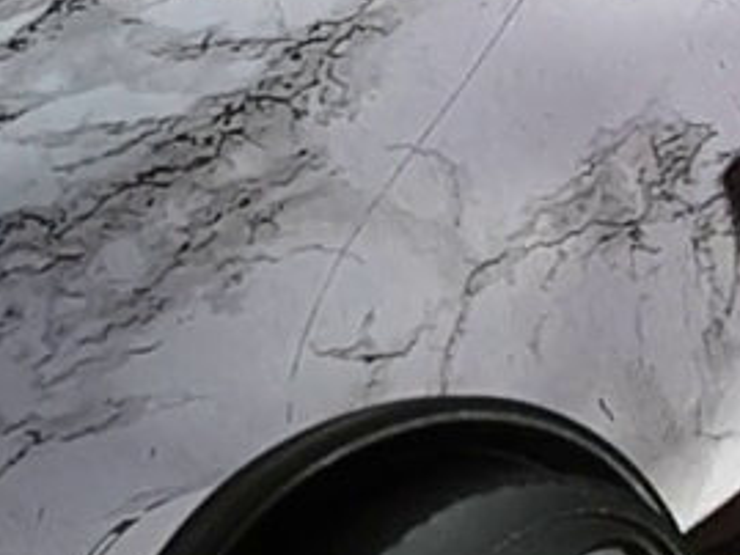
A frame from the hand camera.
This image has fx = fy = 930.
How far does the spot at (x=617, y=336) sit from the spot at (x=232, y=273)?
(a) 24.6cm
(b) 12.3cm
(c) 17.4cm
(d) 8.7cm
(b)
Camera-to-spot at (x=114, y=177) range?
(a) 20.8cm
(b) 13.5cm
(a)
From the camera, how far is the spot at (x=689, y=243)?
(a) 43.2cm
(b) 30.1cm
(b)
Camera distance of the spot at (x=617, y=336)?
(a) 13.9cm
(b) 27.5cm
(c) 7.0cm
(b)
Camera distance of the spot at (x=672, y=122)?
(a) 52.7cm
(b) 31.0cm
(b)
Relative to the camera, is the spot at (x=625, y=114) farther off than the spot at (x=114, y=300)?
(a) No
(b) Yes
(b)
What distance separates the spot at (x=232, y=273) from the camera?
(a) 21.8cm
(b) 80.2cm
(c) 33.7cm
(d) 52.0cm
(a)
